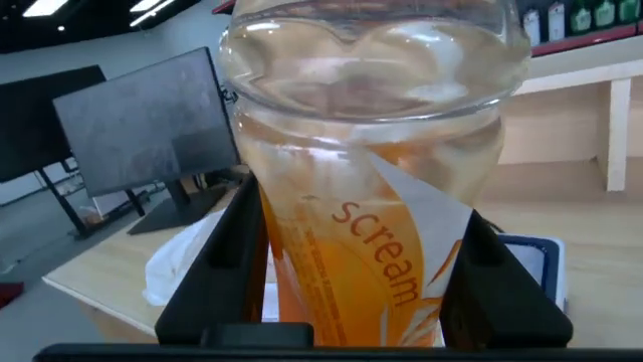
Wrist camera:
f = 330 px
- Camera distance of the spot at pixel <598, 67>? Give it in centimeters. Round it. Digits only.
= 41
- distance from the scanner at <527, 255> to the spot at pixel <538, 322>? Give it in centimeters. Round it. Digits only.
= 31
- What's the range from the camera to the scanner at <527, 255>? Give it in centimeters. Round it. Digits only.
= 32
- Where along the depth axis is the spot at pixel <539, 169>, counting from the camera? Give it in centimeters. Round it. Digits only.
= 56
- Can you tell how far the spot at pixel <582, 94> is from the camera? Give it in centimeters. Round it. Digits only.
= 49
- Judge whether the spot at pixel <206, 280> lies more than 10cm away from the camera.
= No.
